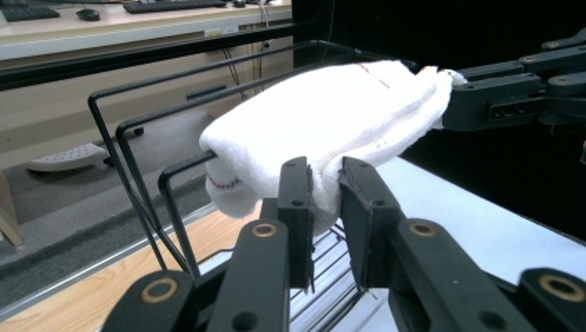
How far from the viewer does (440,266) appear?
55 millimetres

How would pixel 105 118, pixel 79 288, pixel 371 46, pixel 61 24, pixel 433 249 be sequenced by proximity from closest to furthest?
pixel 433 249 < pixel 79 288 < pixel 61 24 < pixel 105 118 < pixel 371 46

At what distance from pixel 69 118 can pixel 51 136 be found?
9.1 centimetres

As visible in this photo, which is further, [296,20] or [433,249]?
[296,20]

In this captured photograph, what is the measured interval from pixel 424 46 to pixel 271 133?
1277mm

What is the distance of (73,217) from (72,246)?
0.176 meters

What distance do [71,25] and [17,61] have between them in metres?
0.210

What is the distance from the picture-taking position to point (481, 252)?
0.410 metres

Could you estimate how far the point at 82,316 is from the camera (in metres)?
0.350

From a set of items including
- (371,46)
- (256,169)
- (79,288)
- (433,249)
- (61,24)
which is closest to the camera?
(433,249)

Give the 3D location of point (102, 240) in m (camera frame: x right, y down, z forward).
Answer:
(-0.779, 0.301, 1.218)

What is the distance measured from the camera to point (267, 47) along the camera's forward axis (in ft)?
5.011

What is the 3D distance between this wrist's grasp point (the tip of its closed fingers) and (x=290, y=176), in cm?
2.6

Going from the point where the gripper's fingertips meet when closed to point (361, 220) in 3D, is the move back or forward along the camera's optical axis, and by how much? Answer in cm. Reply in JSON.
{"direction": "back", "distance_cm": 3.6}

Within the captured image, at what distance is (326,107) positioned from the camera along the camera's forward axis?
0.394 ft

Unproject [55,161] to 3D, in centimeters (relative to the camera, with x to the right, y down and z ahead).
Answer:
(-116.3, -2.5, 145.6)

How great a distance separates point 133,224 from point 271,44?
1.070 meters

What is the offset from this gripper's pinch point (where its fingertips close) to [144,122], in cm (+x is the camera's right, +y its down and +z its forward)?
(-8.6, -3.0, 3.9)

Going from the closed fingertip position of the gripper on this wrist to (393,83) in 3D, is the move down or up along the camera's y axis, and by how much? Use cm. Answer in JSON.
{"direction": "up", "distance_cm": 4.2}

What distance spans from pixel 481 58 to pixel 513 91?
3.600 ft

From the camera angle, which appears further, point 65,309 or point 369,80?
point 65,309

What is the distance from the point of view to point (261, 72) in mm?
1579

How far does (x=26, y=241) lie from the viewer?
3.931 ft

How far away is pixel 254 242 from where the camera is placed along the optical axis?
0.211 feet

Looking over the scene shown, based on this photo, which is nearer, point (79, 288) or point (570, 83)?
point (570, 83)

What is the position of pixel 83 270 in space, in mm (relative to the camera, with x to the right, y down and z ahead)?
(-778, 386, 1103)

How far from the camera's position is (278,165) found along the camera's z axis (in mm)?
101
